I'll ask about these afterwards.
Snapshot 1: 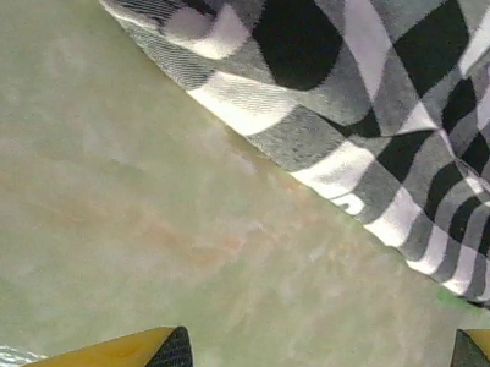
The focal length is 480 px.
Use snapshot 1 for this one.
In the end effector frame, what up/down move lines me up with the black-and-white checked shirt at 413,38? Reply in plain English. Measured in the wrist cam image, the black-and-white checked shirt at 413,38's vertical distance from the end effector's aim line is 1.8 centimeters up.
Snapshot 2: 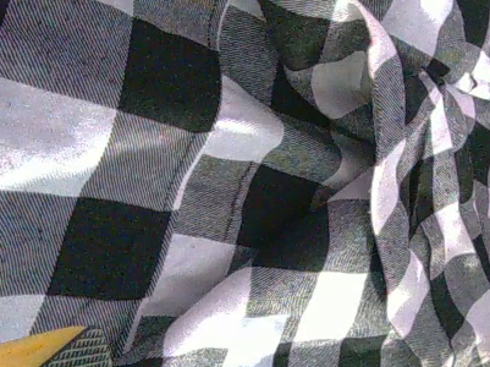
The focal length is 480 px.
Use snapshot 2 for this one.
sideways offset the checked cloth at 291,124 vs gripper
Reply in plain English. Compared with the fingertips, the checked cloth at 291,124 sits off to the side by 1.5 centimeters to the left.
